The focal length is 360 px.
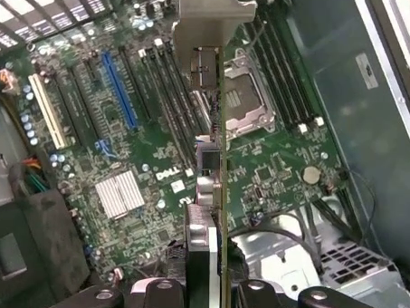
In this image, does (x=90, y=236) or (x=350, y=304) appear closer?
(x=350, y=304)

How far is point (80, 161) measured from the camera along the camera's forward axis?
0.394m

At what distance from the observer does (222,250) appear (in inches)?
5.20

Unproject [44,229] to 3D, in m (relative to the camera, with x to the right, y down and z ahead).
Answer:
(-0.140, 0.066, 0.305)

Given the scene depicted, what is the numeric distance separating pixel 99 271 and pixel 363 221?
1.013 ft

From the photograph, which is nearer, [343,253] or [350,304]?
[350,304]

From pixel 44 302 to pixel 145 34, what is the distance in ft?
0.946

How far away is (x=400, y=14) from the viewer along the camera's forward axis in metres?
0.448

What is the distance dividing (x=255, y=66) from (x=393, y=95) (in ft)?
0.561

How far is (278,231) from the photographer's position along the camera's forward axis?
0.365m

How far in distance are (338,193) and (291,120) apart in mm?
108

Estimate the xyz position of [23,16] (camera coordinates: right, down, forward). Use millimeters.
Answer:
(-175, -133, 332)

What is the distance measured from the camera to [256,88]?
40.6cm

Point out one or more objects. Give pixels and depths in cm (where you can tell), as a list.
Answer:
- motherboard (151, 155): 40.1 cm
- gpu (210, 199)

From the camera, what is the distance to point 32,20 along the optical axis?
1.134ft

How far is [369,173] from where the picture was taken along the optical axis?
0.369 meters

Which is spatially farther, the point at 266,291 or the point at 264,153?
the point at 264,153

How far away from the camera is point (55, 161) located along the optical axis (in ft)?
1.272
